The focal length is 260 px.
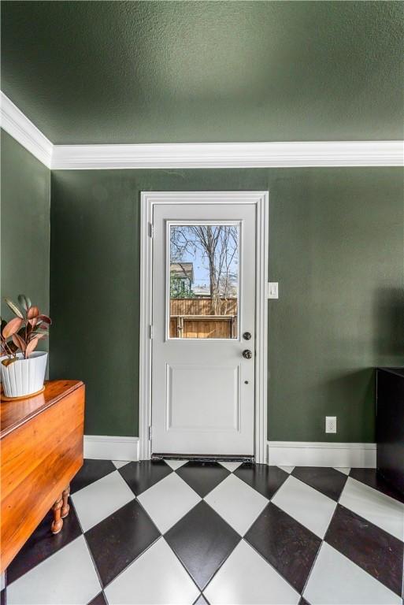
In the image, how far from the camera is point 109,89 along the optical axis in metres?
1.39

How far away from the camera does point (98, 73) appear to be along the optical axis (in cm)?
130

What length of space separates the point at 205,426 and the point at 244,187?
1869 millimetres

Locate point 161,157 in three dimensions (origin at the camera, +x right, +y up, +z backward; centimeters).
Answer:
(-30, 110, -194)

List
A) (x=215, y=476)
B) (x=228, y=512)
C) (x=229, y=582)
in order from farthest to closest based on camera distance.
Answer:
(x=215, y=476), (x=228, y=512), (x=229, y=582)

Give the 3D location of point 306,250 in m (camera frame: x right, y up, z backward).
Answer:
(0.80, 0.40, -1.95)

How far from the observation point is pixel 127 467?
1893 millimetres

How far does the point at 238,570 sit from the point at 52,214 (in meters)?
2.48

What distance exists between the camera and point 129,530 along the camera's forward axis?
136cm

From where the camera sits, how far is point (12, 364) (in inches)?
47.2

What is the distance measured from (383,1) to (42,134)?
6.53ft

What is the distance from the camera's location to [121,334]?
2.00 metres

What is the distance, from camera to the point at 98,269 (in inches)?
78.8

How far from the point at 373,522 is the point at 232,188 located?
2.30 metres

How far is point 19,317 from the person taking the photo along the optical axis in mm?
1234

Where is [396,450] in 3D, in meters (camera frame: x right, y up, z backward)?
(1.30, -0.99, -1.70)

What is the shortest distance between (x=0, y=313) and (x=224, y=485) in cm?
181

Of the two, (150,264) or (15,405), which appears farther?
(150,264)

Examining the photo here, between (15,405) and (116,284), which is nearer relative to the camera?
(15,405)

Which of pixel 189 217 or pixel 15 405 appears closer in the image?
pixel 15 405

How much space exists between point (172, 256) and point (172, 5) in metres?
1.29

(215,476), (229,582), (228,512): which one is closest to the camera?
(229,582)

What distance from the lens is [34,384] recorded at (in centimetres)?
128
